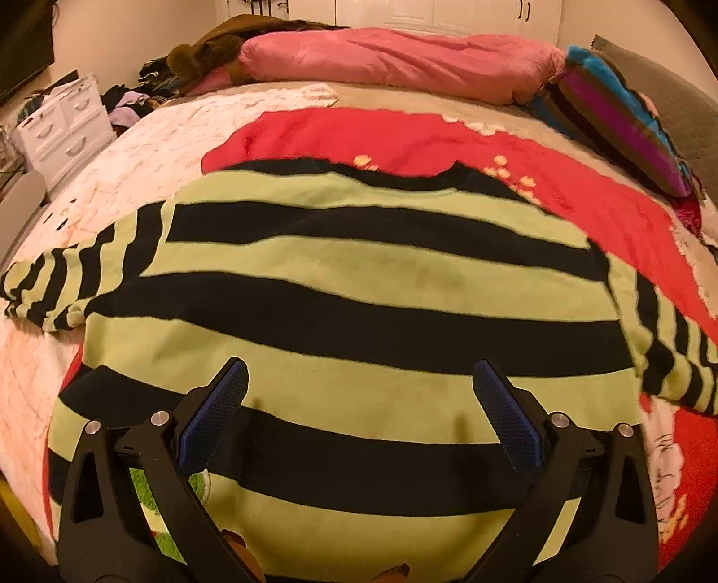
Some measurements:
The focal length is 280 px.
Out of the spot at pixel <566, 200> and the spot at pixel <343, 440>, closest to the camera is the spot at pixel <343, 440>.
In the real scene, the spot at pixel <564, 205> and the spot at pixel <345, 59> are separated by 61.4cm, point to point.
When the spot at pixel <345, 59> and the spot at pixel <503, 492> are compared by camera distance, the farther is the spot at pixel <345, 59>.
